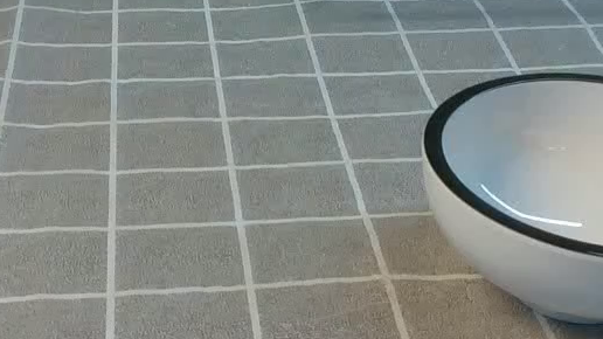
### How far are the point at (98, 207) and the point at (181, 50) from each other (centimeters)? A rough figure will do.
They're about 13 centimetres apart.

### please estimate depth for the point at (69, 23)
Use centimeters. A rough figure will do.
About 52 centimetres from the camera.

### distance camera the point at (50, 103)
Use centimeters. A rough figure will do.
About 46 centimetres from the camera.

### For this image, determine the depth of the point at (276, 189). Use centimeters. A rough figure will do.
About 41 centimetres from the camera.

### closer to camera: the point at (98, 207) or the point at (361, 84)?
The point at (98, 207) is closest.

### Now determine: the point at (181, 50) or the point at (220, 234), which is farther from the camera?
It's the point at (181, 50).

